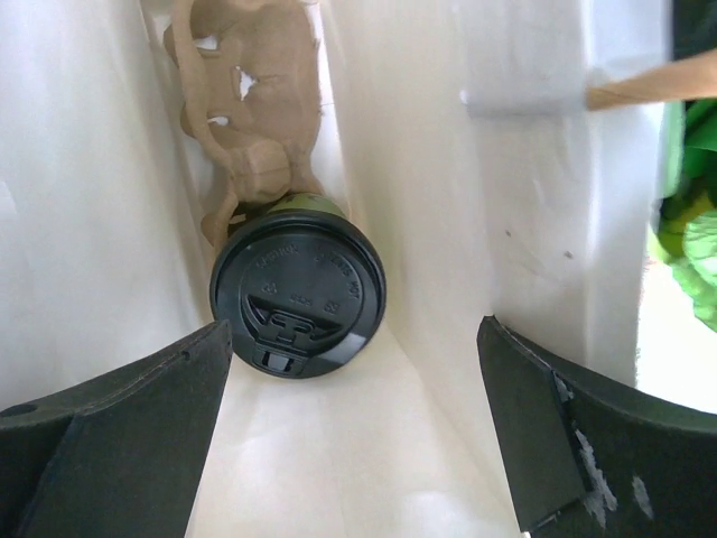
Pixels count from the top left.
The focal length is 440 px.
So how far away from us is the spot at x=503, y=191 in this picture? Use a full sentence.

Measured from the camera, the spot at x=503, y=191 is 12.3 cm away.

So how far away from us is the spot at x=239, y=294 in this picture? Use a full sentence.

Measured from the camera, the spot at x=239, y=294 is 18.3 cm away.

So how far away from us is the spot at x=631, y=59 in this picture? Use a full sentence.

Measured from the camera, the spot at x=631, y=59 is 8.8 cm away.

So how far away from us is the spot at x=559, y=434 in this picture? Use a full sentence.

Measured from the camera, the spot at x=559, y=434 is 9.0 cm away.

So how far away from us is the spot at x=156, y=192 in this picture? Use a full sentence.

Measured from the camera, the spot at x=156, y=192 is 22.2 cm away.

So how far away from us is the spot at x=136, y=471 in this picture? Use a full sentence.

Measured from the camera, the spot at x=136, y=471 is 8.7 cm away.

